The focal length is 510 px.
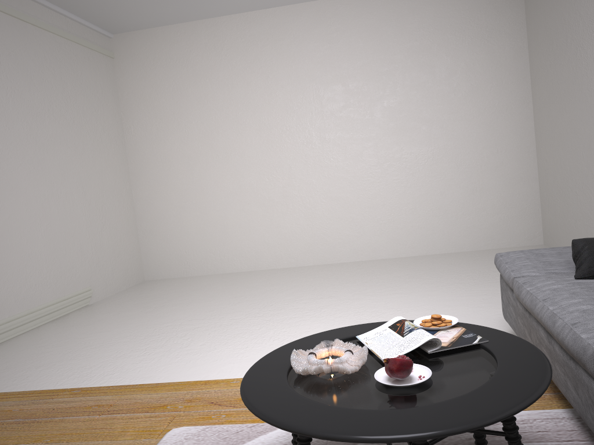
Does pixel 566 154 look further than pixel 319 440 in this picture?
Yes

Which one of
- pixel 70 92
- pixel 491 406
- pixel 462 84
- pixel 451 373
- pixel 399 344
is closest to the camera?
pixel 491 406

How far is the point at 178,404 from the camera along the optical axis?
8.50 feet

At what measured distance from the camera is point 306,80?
631cm

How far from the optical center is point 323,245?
6473 mm

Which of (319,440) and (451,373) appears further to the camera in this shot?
(319,440)

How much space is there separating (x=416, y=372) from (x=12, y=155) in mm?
4503

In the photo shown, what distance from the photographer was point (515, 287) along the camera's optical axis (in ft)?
8.39

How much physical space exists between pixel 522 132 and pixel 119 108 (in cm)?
502

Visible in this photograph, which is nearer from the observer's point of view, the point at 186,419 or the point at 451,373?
the point at 451,373

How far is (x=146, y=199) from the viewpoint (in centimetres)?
673

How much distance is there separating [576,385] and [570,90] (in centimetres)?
373

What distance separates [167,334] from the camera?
13.1 feet

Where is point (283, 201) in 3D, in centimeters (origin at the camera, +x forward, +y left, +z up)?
(649, 43, 27)

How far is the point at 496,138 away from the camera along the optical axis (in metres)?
6.07

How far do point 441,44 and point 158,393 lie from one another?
502 cm

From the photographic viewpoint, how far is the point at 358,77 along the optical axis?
6.22m

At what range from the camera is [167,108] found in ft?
21.6

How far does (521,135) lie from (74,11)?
5.25m

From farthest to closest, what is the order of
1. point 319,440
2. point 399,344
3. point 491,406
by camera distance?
point 319,440 > point 399,344 > point 491,406

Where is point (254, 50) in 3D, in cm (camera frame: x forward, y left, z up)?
(636, 78, 214)

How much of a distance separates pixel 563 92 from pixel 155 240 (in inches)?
200

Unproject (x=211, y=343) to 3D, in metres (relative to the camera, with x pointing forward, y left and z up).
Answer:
(3.62, 0.75, -0.85)
